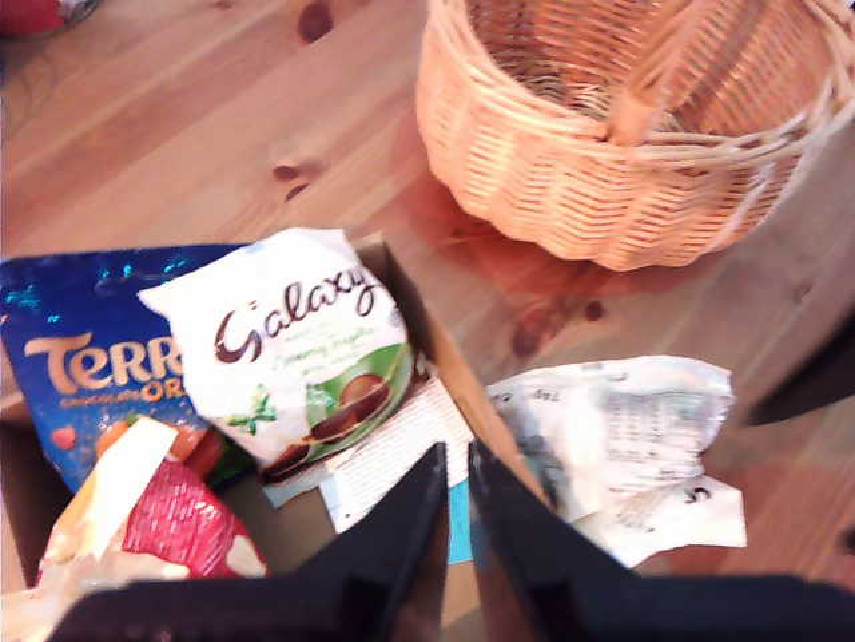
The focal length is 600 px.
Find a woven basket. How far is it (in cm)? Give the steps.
Location: (561, 174)
Edges: (422, 135), (828, 135)
Apparent size = 828 − 422 = 406 px
Actual size ≈ 19.9 cm
Depth = focal length × actual size / apparent size = 600 × 19.9 / 406 = 29.4 cm
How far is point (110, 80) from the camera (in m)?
0.431
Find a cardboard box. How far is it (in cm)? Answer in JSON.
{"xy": [430, 352], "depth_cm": 33.2}
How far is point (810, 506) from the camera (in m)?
0.320
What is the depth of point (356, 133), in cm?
41.7
